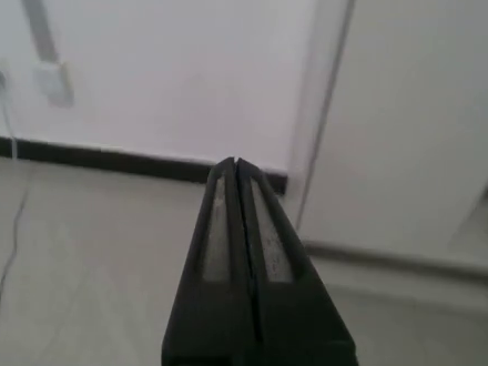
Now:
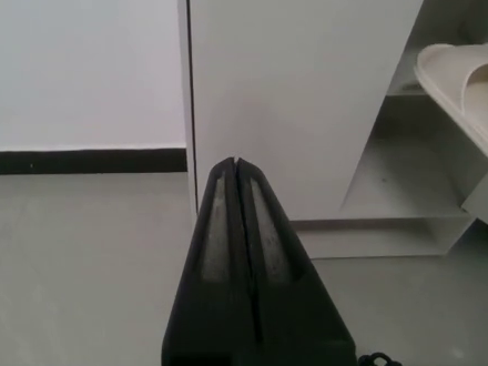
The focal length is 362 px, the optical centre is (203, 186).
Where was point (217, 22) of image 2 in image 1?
[373, 64]
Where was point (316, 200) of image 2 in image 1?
[423, 241]
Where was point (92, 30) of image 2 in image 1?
[227, 56]
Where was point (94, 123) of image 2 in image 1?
[207, 138]
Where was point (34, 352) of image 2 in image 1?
[129, 334]
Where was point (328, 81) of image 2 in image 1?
[465, 128]
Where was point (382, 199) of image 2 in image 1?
out of view
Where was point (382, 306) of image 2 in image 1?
[475, 365]
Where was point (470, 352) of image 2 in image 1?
out of view
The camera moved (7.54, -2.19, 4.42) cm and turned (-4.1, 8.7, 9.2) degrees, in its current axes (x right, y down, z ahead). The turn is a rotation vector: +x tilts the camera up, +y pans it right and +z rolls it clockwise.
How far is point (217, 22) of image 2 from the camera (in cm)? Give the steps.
Same point in image 1: (373, 64)
Lens distortion: small
With the camera's turn undone = (373, 64) rotated by (4.1, -8.7, -9.2) degrees = (291, 21)
Parallax in x = 291 − 217 = 74 px
Pixels from centre = 291 − 203 = 88 px
Depth = (focal length × move right − pixels from centre × move ahead) ÷ parallax = (362 × 7.54 − 88 × 4.42) ÷ 74 = (2729.48 − 388.96) ÷ 74 = 2340.52 ÷ 74 = 31.6 cm
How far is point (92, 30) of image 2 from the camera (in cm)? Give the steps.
Same point in image 1: (227, 56)
Lens distortion: small
With the camera's turn undone = (227, 56) rotated by (4.1, -8.7, -9.2) degrees = (148, 27)
Parallax in x = 148 − 92 = 56 px
Pixels from centre = 148 − 203 = -55 px
Depth = (focal length × move right − pixels from centre × move ahead) ÷ parallax = (362 × 7.54 − (-55) × 4.42) ÷ 56 = (2729.48 − (-243.1)) ÷ 56 = 2972.58 ÷ 56 = 53.1 cm
